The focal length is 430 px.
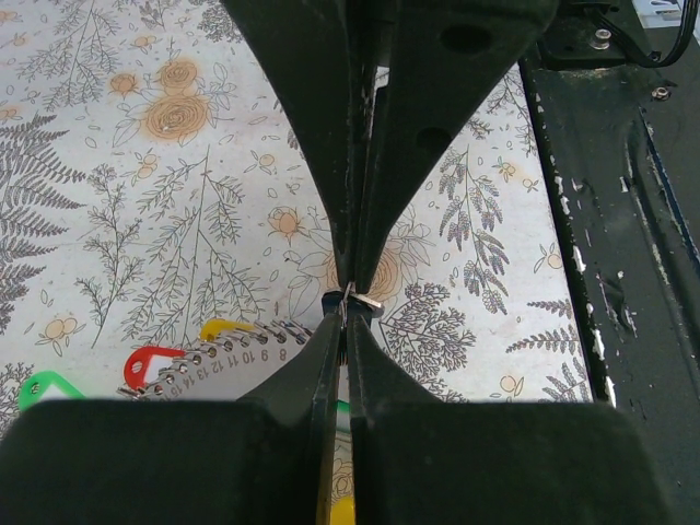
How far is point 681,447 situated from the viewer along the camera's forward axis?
184 mm

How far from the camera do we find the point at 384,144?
97 millimetres

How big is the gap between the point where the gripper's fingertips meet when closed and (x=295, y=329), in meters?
0.02

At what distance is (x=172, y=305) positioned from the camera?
8.79 inches

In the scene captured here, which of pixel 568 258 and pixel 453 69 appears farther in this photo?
pixel 568 258

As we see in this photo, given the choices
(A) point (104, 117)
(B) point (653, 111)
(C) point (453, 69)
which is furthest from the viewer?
(A) point (104, 117)

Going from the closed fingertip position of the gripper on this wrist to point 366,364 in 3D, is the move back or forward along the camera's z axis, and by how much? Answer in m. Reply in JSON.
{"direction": "back", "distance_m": 0.053}

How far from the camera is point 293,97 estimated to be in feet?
0.29

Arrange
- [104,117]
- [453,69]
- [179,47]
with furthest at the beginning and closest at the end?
[179,47] > [104,117] > [453,69]

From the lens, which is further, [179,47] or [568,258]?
[179,47]

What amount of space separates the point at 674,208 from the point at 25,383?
13.82 inches

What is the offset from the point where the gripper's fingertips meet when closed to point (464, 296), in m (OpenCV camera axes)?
(0.061, -0.004, 0.070)

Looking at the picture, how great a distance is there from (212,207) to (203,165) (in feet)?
0.11

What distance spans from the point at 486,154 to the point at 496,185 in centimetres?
2.3

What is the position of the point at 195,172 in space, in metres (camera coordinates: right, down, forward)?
(-0.097, -0.059, 0.262)

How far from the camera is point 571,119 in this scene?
0.873ft

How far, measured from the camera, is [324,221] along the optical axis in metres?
0.24

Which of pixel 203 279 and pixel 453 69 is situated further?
pixel 203 279

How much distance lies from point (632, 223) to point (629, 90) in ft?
0.33

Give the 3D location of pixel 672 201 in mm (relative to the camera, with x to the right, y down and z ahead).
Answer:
(179, -37, 235)

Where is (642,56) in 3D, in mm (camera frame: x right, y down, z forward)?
(189, -138, 274)

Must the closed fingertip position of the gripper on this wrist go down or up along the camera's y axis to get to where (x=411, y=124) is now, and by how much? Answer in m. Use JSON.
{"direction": "up", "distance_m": 0.049}

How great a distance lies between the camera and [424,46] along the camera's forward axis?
0.221ft

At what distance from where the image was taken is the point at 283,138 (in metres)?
0.27

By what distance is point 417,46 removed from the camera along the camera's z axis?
0.222 ft

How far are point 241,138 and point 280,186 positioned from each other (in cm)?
4.8

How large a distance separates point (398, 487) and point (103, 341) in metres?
0.23
